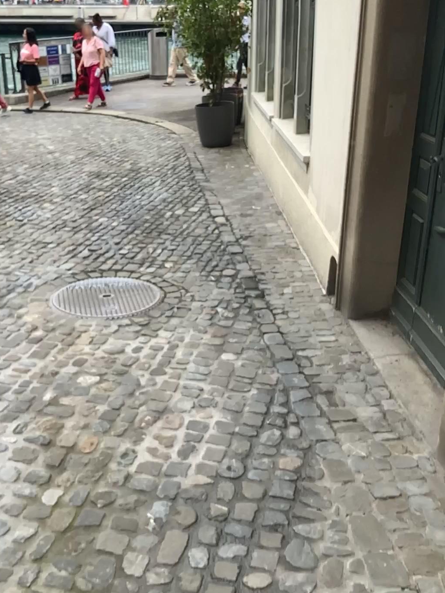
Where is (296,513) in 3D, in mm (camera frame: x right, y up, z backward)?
(259, -765, -2484)

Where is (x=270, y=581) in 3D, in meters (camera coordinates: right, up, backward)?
(0.15, -0.88, -2.18)

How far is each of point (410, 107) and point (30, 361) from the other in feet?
7.69

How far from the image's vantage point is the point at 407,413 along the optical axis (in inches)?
124

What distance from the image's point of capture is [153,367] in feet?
11.4

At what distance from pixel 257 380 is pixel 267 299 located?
1.00 metres

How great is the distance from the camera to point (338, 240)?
3.97 metres

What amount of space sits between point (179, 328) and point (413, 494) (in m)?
1.71

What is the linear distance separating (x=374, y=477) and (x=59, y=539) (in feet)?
3.90

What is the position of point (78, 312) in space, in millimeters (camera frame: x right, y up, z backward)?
(-850, -94, -4100)

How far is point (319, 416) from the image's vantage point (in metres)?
3.12

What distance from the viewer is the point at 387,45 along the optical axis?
3488mm

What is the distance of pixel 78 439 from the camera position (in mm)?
2864

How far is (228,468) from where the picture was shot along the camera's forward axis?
2731mm

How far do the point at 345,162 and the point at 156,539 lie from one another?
2.28 m

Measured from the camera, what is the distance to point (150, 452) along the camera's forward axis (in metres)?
2.81

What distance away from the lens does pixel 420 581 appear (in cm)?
218

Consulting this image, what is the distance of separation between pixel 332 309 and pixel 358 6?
64.9 inches
